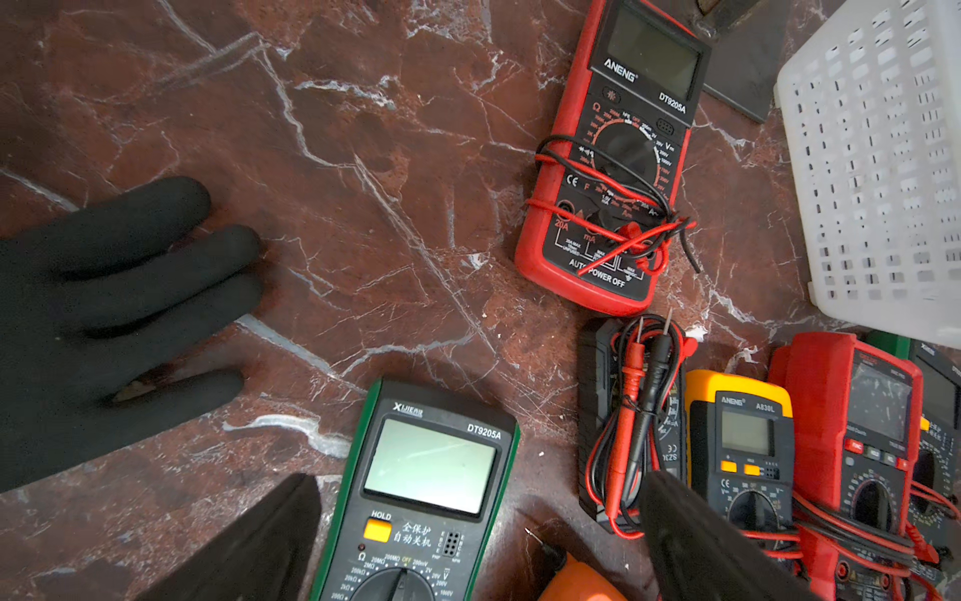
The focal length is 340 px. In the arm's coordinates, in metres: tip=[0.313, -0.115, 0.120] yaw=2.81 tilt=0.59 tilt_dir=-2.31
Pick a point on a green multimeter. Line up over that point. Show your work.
Green multimeter: at (435, 443)
Going straight down, the gripper lands at: (437, 414)
Gap right in the image ≈ 0.000 m
Gap up in the image ≈ -0.014 m
Image right, in the arm's axes = (cos(yaw), sin(yaw)) = (cos(2.81), sin(2.81)) = (-0.946, 0.326)
Image up, in the arm's axes = (-sin(yaw), cos(yaw)) = (-0.326, -0.946)
Move = gap right × image right + gap up × image up = 0.000 × (-0.946, 0.326) + (-0.014) × (-0.326, -0.946) = (0.005, 0.013) m
New position = tip + move = (0.313, -0.115) + (0.005, 0.013) = (0.318, -0.102) m
Distance to move = √(0.005² + 0.013²) = 0.014 m
Lined up already (within 0.02 m)? 0.014 < 0.02, so yes
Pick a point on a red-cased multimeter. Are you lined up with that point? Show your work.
Red-cased multimeter: at (852, 389)
Going straight down, the gripper lands at: (437, 414)
Gap right in the image ≈ 0.270 m
Gap up in the image ≈ 0.004 m
Image right, in the arm's axes = (cos(yaw), sin(yaw)) = (cos(2.81), sin(2.81)) = (-0.946, 0.326)
Image up, in the arm's axes = (-sin(yaw), cos(yaw)) = (-0.326, -0.946)
Move = gap right × image right + gap up × image up = 0.270 × (-0.946, 0.326) + 0.004 × (-0.326, -0.946) = (-0.257, 0.084) m
New position = tip + move = (0.313, -0.115) + (-0.257, 0.084) = (0.056, -0.031) m
Distance to move = √((-0.257)² + 0.084²) = 0.270 m
Lined up (within 0.02 m)? 0.270 ≥ 0.02, so no
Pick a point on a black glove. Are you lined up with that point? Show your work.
Black glove: at (108, 303)
Going straight down, the gripper lands at: (437, 414)
Gap right in the image ≈ -0.143 m
Gap up in the image ≈ 0.053 m
Image right, in the arm's axes = (cos(yaw), sin(yaw)) = (cos(2.81), sin(2.81)) = (-0.946, 0.326)
Image up, in the arm's axes = (-sin(yaw), cos(yaw)) = (-0.326, -0.946)
Move = gap right × image right + gap up × image up = -0.143 × (-0.946, 0.326) + 0.053 × (-0.326, -0.946) = (0.118, -0.097) m
New position = tip + move = (0.313, -0.115) + (0.118, -0.097) = (0.431, -0.212) m
Distance to move = √(0.118² + (-0.097)²) = 0.153 m
Lined up (within 0.02 m)? 0.153 ≥ 0.02, so no
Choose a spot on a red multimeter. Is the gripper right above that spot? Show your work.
Red multimeter: at (602, 224)
Going straight down, the gripper lands at: (437, 414)
Gap right in the image ≈ 0.085 m
Gap up in the image ≈ 0.094 m
Image right, in the arm's axes = (cos(yaw), sin(yaw)) = (cos(2.81), sin(2.81)) = (-0.946, 0.326)
Image up, in the arm's axes = (-sin(yaw), cos(yaw)) = (-0.326, -0.946)
Move = gap right × image right + gap up × image up = 0.085 × (-0.946, 0.326) + 0.094 × (-0.326, -0.946) = (-0.111, -0.061) m
New position = tip + move = (0.313, -0.115) + (-0.111, -0.061) = (0.202, -0.176) m
Distance to move = √((-0.111)² + (-0.061)²) = 0.127 m
Lined up (within 0.02 m)? 0.127 ≥ 0.02, so no
